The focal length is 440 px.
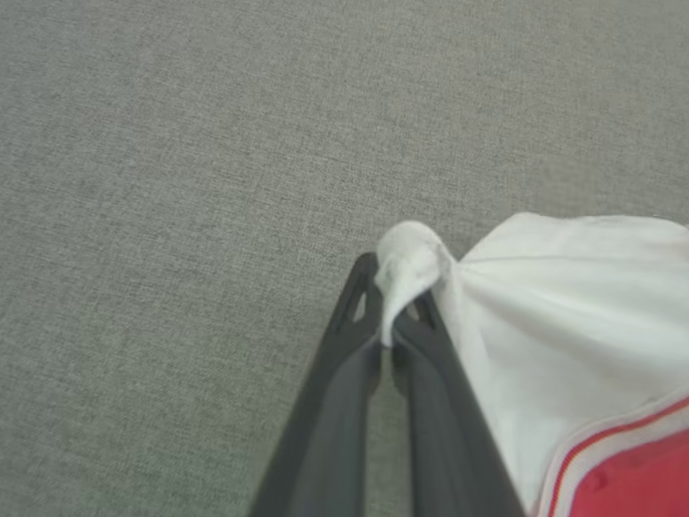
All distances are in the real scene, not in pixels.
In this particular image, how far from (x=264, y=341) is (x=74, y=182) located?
0.098 meters

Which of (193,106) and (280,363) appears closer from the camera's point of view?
(280,363)

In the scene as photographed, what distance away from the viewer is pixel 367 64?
20.8 cm

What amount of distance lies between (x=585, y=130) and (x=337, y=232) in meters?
0.134

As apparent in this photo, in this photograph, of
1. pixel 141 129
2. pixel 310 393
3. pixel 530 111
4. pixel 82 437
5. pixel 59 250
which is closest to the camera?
pixel 310 393

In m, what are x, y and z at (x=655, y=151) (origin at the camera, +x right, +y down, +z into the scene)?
(0.152, -0.052, 0.198)

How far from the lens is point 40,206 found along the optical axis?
0.165 m

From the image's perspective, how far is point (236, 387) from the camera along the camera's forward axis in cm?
14.6

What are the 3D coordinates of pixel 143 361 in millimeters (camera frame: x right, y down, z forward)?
(-66, 34, 147)

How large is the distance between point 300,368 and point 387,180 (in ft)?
0.272

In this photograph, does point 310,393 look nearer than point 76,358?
Yes

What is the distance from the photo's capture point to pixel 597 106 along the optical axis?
0.686ft

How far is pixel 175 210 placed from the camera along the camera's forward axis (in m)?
0.168

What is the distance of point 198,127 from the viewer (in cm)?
18.4

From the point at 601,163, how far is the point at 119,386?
8.49 inches

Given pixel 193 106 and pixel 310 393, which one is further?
pixel 193 106

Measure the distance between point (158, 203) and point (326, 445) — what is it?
0.135 meters

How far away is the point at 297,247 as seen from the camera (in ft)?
0.542

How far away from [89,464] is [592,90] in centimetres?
26.8

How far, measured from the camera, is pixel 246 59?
0.666 feet

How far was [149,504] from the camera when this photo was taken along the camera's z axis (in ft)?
0.442

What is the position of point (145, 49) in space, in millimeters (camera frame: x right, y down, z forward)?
(-94, -99, 202)

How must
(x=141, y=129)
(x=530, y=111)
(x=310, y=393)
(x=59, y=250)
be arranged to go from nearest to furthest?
1. (x=310, y=393)
2. (x=59, y=250)
3. (x=141, y=129)
4. (x=530, y=111)
